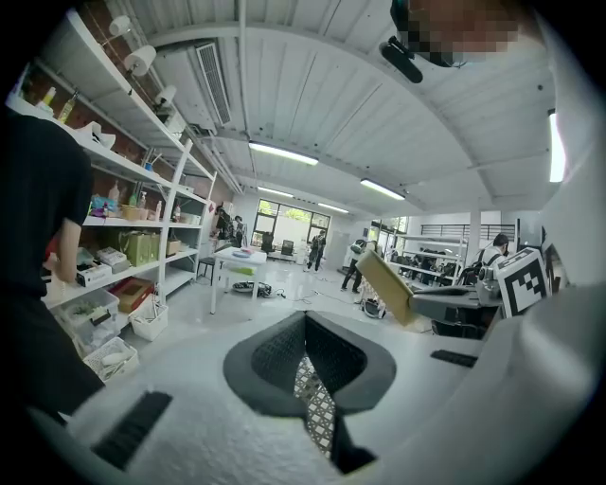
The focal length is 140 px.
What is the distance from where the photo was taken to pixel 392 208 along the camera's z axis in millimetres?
4573

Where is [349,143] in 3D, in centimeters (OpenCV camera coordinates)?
(79.9, -171.6, 216.4)

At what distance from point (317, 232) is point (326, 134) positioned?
3.372 metres

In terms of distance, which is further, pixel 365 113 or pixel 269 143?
pixel 269 143

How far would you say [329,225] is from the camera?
5.099 meters

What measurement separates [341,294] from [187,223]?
347.5 cm

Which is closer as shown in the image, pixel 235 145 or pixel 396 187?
pixel 235 145

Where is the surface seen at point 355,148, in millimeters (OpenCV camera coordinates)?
(930, -1688, 2249)

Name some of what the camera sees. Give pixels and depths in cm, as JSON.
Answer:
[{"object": "container", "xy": [386, 283], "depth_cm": 21.2}]

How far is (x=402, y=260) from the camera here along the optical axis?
365.8 centimetres

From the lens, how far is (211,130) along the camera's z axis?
1785mm

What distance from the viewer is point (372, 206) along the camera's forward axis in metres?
4.911

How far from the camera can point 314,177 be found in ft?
12.552

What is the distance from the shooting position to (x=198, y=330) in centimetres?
118.0

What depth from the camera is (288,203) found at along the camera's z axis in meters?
4.995

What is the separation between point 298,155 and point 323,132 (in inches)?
22.90

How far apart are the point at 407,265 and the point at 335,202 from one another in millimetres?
3025

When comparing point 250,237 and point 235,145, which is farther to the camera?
point 250,237
